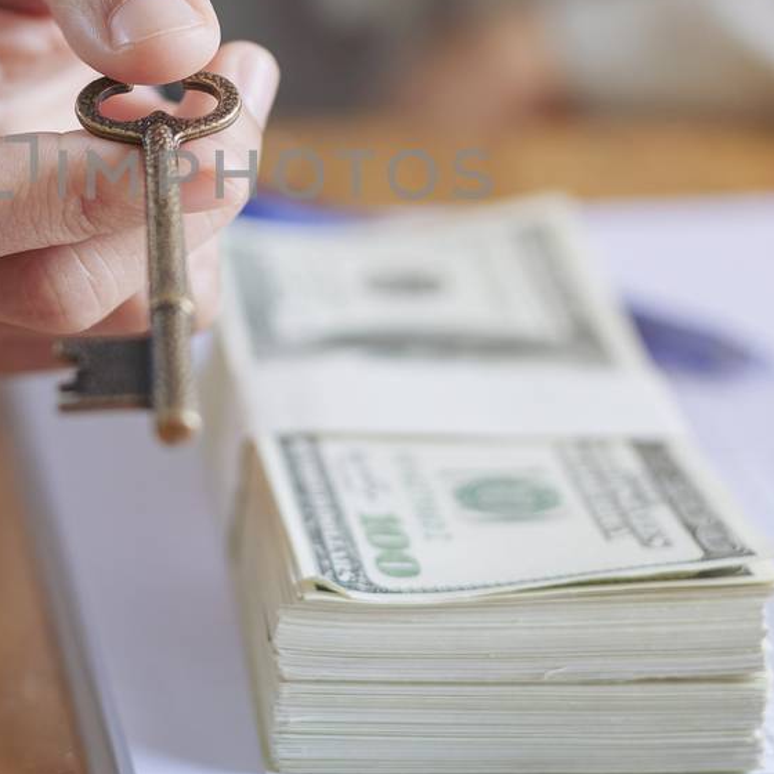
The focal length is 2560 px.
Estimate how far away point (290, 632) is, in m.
0.34
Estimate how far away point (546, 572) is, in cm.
34.3
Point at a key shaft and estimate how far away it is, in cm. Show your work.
Position in the image: (165, 267)
Edge pixels: (161, 440), (187, 76)
Span in pixels = √((187 − 161)² + (440 − 76)²) = 365 px
Real span ≈ 4.8 cm
Distance = focal length × real span / span in pixels = 2560 × 4.8 / 365 = 33.7 cm
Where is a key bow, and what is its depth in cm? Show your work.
Position in the image: (158, 116)
Edge pixels: (76, 115), (238, 105)
Span in pixels = √((238 − 76)² + (115 − 105)²) = 162 px
Real span ≈ 2.2 cm
Distance = focal length × real span / span in pixels = 2560 × 2.2 / 162 = 34.8 cm
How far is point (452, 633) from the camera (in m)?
0.34
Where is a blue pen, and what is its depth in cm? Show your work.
Position in the image: (650, 322)
Edge pixels: (252, 198), (755, 366)
Span in pixels = √((755 − 252)² + (366 − 198)²) = 530 px
Real span ≈ 9.7 cm
Distance = focal length × real span / span in pixels = 2560 × 9.7 / 530 = 46.9 cm
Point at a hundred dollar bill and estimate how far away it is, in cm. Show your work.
Position in the image: (499, 513)
Edge pixels: (278, 507), (742, 521)
Span in pixels = √((742 − 278)² + (521 − 507)²) = 464 px
Real span ≈ 6.5 cm
Distance = focal length × real span / span in pixels = 2560 × 6.5 / 464 = 35.9 cm
